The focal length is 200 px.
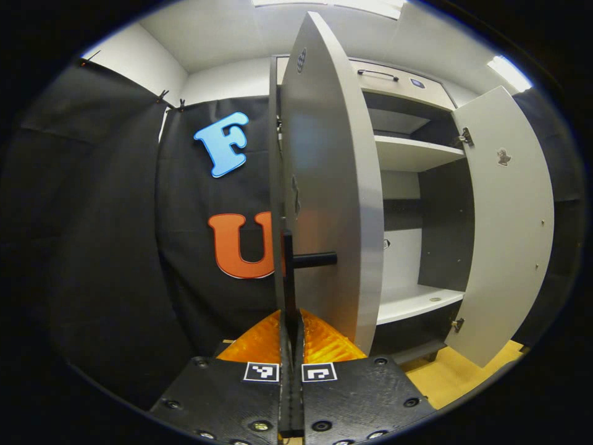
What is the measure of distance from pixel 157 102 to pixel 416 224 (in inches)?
50.49

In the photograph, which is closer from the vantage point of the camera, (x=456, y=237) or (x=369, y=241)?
(x=369, y=241)

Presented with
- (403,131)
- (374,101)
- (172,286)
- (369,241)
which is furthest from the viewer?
(172,286)

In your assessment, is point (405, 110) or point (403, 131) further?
point (403, 131)

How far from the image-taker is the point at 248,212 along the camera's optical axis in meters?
0.75

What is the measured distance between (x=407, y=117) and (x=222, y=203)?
74.0 centimetres

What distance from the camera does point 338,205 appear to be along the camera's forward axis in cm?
13.4

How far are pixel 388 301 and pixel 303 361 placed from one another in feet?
1.73

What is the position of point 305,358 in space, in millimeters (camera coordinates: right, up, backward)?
(4, -74, -73)

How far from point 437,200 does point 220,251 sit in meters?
0.80

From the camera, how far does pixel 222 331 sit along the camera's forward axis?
0.72 m

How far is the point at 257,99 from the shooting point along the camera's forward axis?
0.77 meters

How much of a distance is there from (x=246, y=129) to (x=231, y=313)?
905mm

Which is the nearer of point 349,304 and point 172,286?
point 349,304

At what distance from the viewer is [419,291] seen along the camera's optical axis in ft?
1.67

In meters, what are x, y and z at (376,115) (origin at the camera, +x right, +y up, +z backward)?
(0.233, 0.354, -0.464)

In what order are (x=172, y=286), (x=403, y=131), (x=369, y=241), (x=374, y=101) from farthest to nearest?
(x=172, y=286)
(x=403, y=131)
(x=374, y=101)
(x=369, y=241)

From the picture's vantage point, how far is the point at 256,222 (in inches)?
29.54

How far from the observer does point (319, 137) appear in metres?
0.16

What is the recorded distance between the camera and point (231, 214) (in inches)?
29.18

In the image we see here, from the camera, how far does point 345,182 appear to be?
0.400 ft

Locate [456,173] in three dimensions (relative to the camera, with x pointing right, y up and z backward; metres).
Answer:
(0.433, 0.152, -0.390)

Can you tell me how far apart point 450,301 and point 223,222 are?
0.81m
